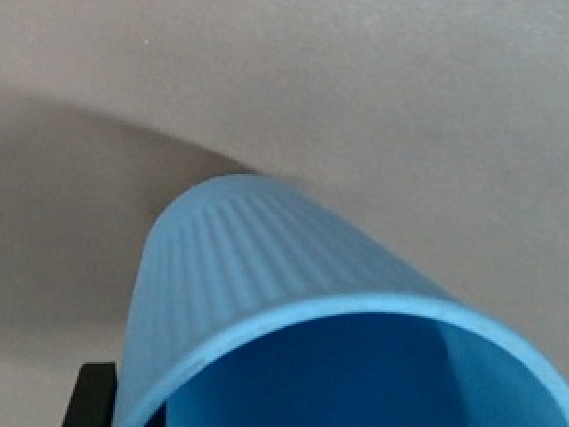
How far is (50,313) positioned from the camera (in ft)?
0.732

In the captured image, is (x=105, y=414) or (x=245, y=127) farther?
(x=245, y=127)

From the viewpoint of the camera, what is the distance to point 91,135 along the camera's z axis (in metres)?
0.206

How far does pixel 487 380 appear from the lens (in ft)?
0.531

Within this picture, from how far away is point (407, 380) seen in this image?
191mm

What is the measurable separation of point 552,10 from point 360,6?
0.057 m

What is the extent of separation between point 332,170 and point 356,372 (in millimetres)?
59

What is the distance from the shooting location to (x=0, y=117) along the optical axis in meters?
0.197

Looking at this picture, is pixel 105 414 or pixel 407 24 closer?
pixel 105 414

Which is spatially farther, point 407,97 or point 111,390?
point 407,97

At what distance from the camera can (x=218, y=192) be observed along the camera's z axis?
0.659ft

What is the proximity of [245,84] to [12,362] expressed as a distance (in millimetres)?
109

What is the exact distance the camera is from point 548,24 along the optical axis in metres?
0.229

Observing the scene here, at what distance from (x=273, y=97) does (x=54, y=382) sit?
109 millimetres

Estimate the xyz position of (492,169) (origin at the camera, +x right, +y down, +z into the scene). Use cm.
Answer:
(6.2, -1.4, 24.3)

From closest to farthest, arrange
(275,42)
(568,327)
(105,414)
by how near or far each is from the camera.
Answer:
(105,414) → (275,42) → (568,327)

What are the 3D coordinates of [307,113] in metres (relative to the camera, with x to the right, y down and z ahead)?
(0.006, -0.029, 0.220)

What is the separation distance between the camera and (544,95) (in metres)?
0.238

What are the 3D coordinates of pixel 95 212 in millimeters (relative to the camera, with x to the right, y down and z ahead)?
(-54, 0, 215)

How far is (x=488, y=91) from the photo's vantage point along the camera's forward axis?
0.233 meters

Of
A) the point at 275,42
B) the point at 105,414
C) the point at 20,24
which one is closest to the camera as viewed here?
the point at 105,414

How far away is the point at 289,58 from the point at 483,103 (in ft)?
0.200

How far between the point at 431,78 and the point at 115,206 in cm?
9.8
